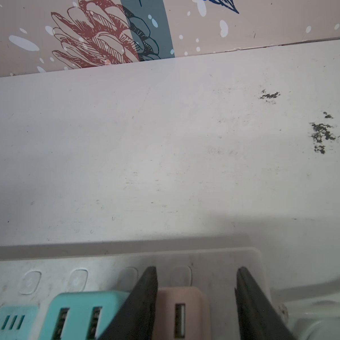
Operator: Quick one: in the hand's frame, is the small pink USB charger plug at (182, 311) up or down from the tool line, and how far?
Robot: Down 0.010m.
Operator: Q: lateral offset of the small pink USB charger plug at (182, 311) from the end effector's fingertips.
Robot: Left 0.006m.
